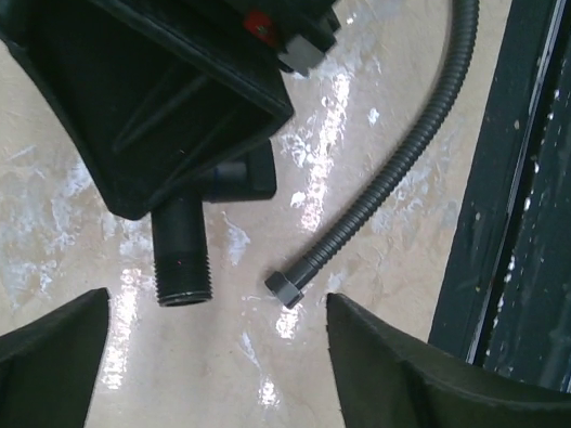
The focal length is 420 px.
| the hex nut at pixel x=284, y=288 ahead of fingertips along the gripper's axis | 6.0 centimeters. |
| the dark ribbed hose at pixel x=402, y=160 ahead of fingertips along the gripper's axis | 12.1 centimeters. |
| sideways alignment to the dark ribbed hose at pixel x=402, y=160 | Right by 10.7 centimeters. |
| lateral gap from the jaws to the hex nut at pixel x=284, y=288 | Right by 3.5 centimeters. |
